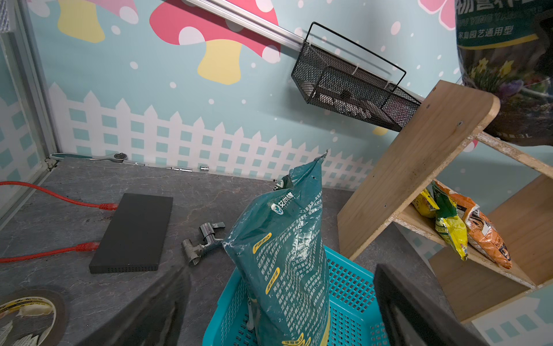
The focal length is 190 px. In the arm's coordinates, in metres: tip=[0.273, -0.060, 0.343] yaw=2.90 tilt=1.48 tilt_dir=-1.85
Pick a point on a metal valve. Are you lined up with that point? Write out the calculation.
Metal valve: at (203, 242)
Where the gripper would land, going straight down: below the picture
Offset right in the picture: about -0.067 m
Offset up in the picture: about 0.239 m
Picture right, in the arm's axes = (cos(yaw), sin(yaw)) = (cos(2.90), sin(2.90)) = (-0.971, 0.239)
Picture up, in the arm's axes = (-sin(yaw), cos(yaw)) = (-0.239, -0.971)
Move = offset right * picture right + offset up * picture up = -0.067 * (-0.971, 0.239) + 0.239 * (-0.239, -0.971) = (0.008, -0.248) m
Goal = tip + move = (0.273, -0.060) + (0.008, -0.248) = (0.281, -0.308) m
Length of the move = sqrt(0.008^2 + (-0.248)^2) = 0.248 m
Lined up (within 0.02 m)? 0.248 >= 0.02, so no
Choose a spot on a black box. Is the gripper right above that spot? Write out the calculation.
Black box: at (134, 233)
Where the gripper would land, going straight down: below the picture
Offset right in the picture: about -0.194 m
Offset up in the picture: about 0.203 m
Picture right, in the arm's axes = (cos(yaw), sin(yaw)) = (cos(2.90), sin(2.90)) = (-0.971, 0.239)
Picture up, in the arm's axes = (-sin(yaw), cos(yaw)) = (-0.239, -0.971)
Move = offset right * picture right + offset up * picture up = -0.194 * (-0.971, 0.239) + 0.203 * (-0.239, -0.971) = (0.140, -0.243) m
Goal = tip + move = (0.273, -0.060) + (0.140, -0.243) = (0.413, -0.303) m
Length of the move = sqrt(0.140^2 + (-0.243)^2) = 0.280 m
Lined up (within 0.02 m)? 0.280 >= 0.02, so no
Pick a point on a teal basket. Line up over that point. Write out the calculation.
Teal basket: at (353, 287)
Where the gripper would land, going straight down: below the picture
Offset right in the picture: about 0.281 m
Offset up in the picture: about 0.179 m
Picture right, in the arm's axes = (cos(yaw), sin(yaw)) = (cos(2.90), sin(2.90)) = (-0.971, 0.239)
Picture up, in the arm's axes = (-sin(yaw), cos(yaw)) = (-0.239, -0.971)
Move = offset right * picture right + offset up * picture up = 0.281 * (-0.971, 0.239) + 0.179 * (-0.239, -0.971) = (-0.316, -0.107) m
Goal = tip + move = (0.273, -0.060) + (-0.316, -0.107) = (-0.043, -0.167) m
Length of the move = sqrt((-0.316)^2 + (-0.107)^2) = 0.334 m
Lined up to begin with (within 0.02 m)? 0.334 >= 0.02, so no
